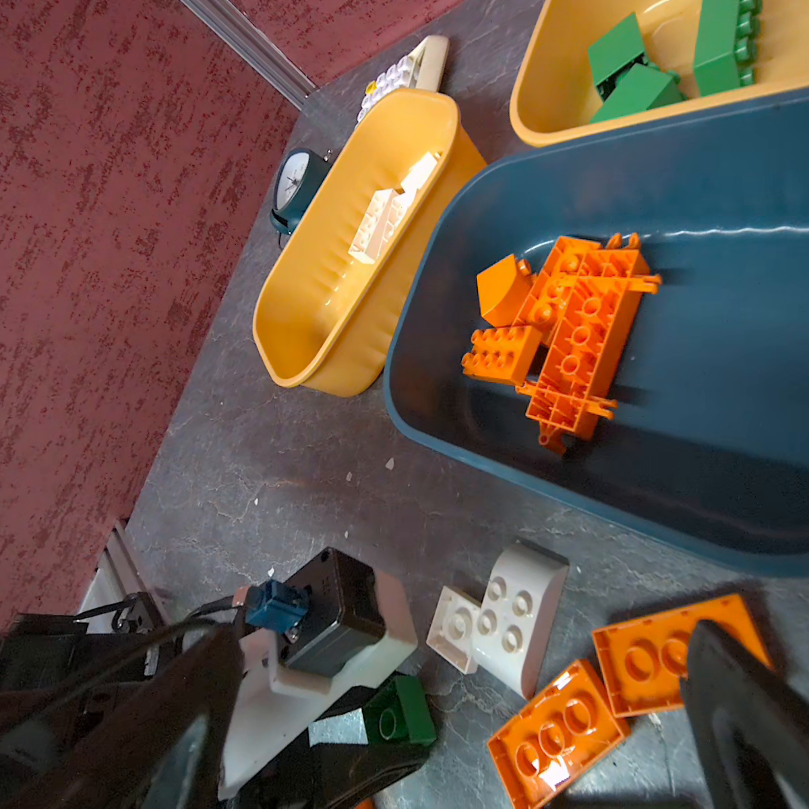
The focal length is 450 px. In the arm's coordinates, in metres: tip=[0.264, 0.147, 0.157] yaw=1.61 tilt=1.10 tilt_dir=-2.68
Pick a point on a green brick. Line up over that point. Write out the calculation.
Green brick: pixel (730, 52)
Spot straight below the gripper: (660, 657)
Offset right in the image: about 0.096 m
Offset up in the image: about 0.251 m
Image right, in the arm's axes = (cos(yaw), sin(yaw)) = (cos(1.61), sin(1.61)) = (-0.039, 0.999)
Image up, in the arm's axes = (-sin(yaw), cos(yaw)) = (-0.999, -0.039)
Move = offset right * image right + offset up * image up = 0.096 * (-0.039, 0.999) + 0.251 * (-0.999, -0.039) = (-0.254, 0.086) m
Goal = tip + move = (0.264, 0.147) + (-0.254, 0.086) = (0.010, 0.233) m
Distance to move = sqrt((-0.254)^2 + 0.086^2) = 0.268 m
Lined up to begin with (within 0.02 m)? 0.268 >= 0.02, so no
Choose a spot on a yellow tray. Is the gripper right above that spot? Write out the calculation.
Yellow tray: pixel (330, 301)
Spot straight below the gripper: (660, 657)
Offset right in the image: about -0.271 m
Offset up in the image: about 0.305 m
Image right, in the arm's axes = (cos(yaw), sin(yaw)) = (cos(1.61), sin(1.61)) = (-0.039, 0.999)
Image up, in the arm's axes = (-sin(yaw), cos(yaw)) = (-0.999, -0.039)
Move = offset right * image right + offset up * image up = -0.271 * (-0.039, 0.999) + 0.305 * (-0.999, -0.039) = (-0.294, -0.283) m
Goal = tip + move = (0.264, 0.147) + (-0.294, -0.283) = (-0.030, -0.136) m
Distance to move = sqrt((-0.294)^2 + (-0.283)^2) = 0.408 m
Lined up (within 0.02 m)? 0.408 >= 0.02, so no
